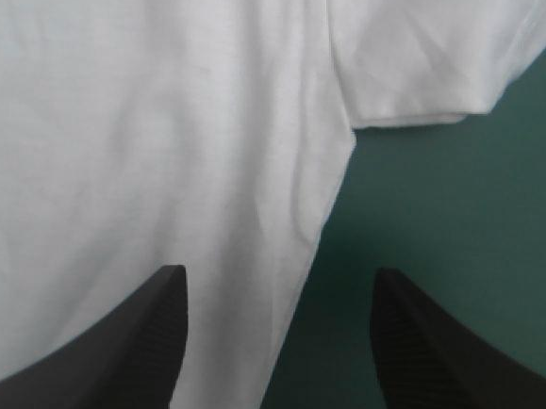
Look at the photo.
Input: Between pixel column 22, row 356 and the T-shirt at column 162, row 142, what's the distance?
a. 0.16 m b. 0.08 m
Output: b
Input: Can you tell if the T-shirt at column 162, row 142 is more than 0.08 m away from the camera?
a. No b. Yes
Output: b
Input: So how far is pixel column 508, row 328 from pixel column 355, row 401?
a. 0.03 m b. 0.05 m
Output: b
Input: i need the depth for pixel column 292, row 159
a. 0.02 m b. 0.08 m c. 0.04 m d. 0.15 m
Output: d
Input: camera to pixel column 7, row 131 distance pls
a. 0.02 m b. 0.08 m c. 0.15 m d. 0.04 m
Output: c
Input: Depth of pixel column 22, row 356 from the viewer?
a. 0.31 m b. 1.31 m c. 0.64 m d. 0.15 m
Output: d
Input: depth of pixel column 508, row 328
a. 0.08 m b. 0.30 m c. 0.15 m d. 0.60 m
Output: c
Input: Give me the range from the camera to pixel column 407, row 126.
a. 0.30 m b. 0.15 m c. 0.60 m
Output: b
